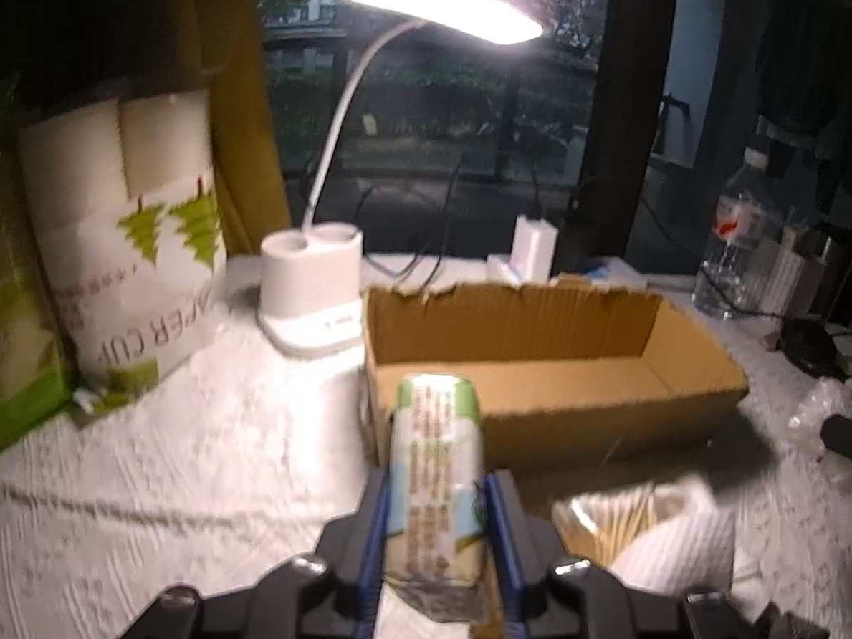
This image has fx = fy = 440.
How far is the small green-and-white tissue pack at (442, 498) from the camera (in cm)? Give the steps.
Real span ≈ 2.3 cm
Edge pixels: (390, 501), (482, 497)
Span in the image = √((482 − 390)² + (501 − 497)²) = 92 px
Distance = focal length × real span ÷ span in the image = 440 × 2.3 ÷ 92 = 11.0 cm
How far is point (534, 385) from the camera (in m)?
0.333
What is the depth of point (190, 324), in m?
0.288
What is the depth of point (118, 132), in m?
0.193
